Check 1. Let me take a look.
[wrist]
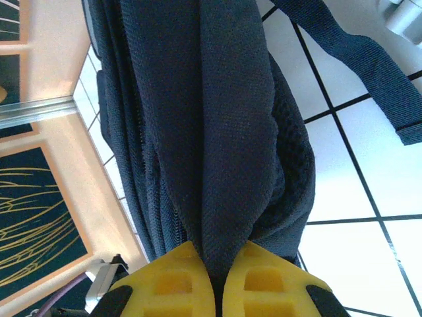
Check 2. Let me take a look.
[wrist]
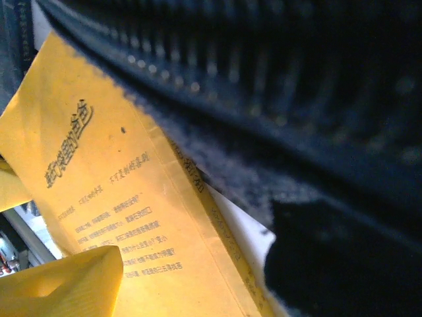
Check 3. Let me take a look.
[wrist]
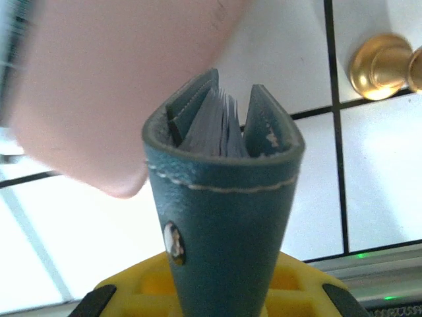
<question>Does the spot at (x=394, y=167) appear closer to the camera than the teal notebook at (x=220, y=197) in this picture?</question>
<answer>no</answer>
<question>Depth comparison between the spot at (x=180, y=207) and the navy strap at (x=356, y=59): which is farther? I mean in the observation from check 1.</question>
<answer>My answer is the navy strap at (x=356, y=59).</answer>
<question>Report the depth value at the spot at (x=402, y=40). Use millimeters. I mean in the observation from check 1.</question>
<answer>It's roughly 170 mm from the lens.</answer>
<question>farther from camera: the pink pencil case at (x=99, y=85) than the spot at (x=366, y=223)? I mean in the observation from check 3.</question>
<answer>no</answer>
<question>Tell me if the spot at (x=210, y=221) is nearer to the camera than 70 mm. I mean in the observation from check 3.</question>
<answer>yes</answer>
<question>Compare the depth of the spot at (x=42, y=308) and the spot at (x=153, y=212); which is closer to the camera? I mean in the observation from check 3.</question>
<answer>The spot at (x=153, y=212) is nearer.</answer>
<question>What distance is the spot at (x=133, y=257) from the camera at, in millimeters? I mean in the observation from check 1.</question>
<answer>749 mm, roughly.</answer>
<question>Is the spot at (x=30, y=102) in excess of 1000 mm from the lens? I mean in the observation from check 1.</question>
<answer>no</answer>
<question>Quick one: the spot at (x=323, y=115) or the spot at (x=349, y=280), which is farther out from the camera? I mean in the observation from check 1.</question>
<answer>My answer is the spot at (x=349, y=280).</answer>
